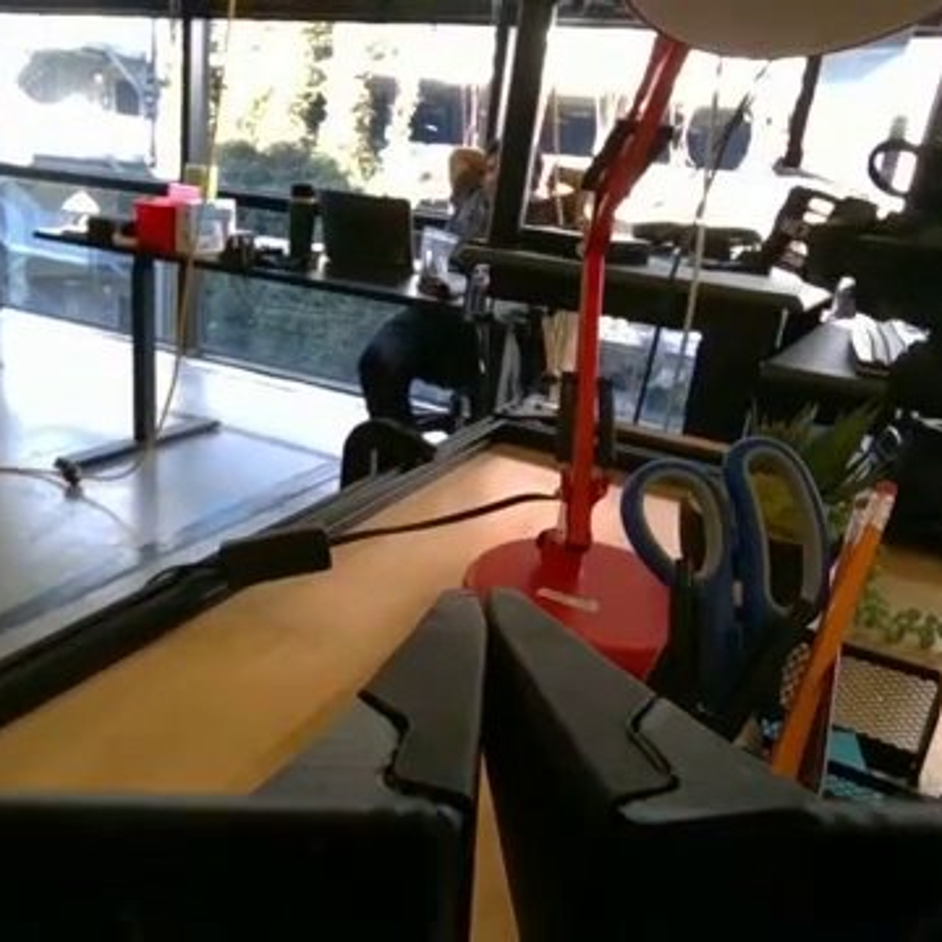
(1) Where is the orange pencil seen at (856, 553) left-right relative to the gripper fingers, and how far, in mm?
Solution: 144 mm right.
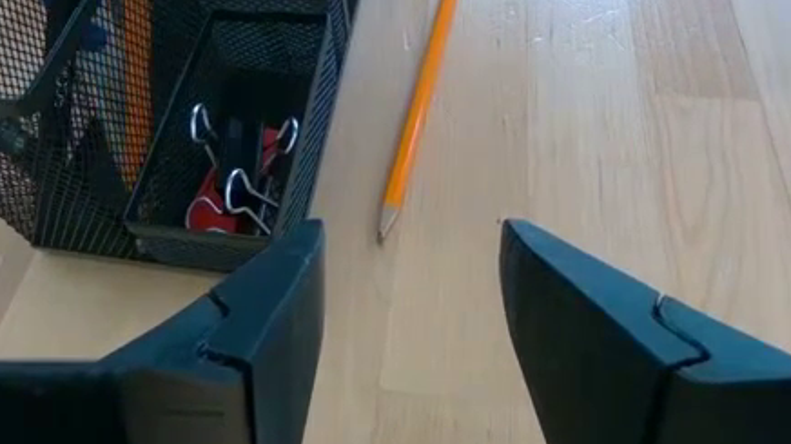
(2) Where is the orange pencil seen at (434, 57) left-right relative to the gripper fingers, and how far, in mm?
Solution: 28 mm right.
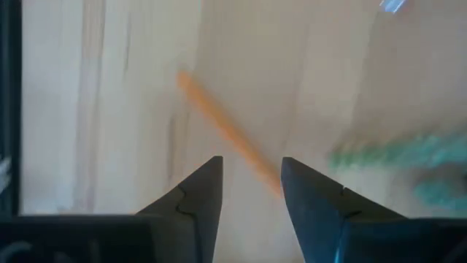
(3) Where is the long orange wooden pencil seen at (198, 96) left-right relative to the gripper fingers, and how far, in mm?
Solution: 41 mm left.
